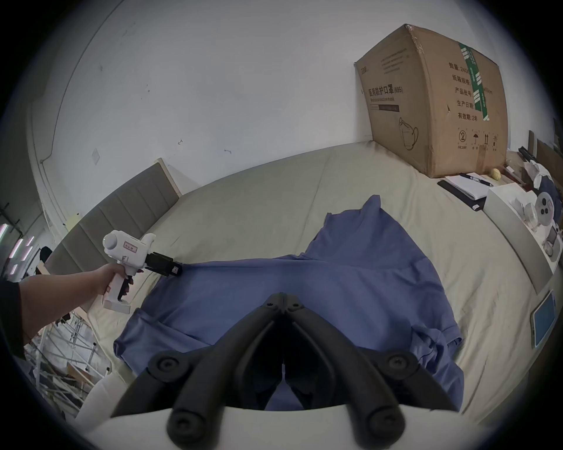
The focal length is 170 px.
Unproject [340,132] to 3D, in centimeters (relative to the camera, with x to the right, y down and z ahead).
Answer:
(35.6, -55.9, 86.1)

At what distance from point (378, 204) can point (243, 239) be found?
339mm

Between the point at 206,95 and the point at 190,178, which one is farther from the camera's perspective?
the point at 190,178

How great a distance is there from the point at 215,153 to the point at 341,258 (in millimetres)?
1092

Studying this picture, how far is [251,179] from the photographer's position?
818 mm

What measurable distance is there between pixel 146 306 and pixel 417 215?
27.34 inches

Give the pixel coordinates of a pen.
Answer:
[476, 180]

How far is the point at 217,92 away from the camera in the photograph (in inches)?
30.17

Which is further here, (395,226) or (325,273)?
(395,226)

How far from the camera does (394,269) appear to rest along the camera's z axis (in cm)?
22.0

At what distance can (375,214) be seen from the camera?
0.322 metres

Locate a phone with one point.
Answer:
[543, 315]

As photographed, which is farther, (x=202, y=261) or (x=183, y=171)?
(x=183, y=171)

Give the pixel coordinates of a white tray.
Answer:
(518, 231)

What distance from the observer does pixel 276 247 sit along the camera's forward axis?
35.6 centimetres

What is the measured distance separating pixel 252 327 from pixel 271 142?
1.054 metres

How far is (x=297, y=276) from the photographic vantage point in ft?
0.893

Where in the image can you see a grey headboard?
[123,212]

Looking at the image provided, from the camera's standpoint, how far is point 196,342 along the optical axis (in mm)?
213

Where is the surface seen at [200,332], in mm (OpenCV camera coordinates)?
(-140, 187, 228)

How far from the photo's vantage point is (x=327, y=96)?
0.741m
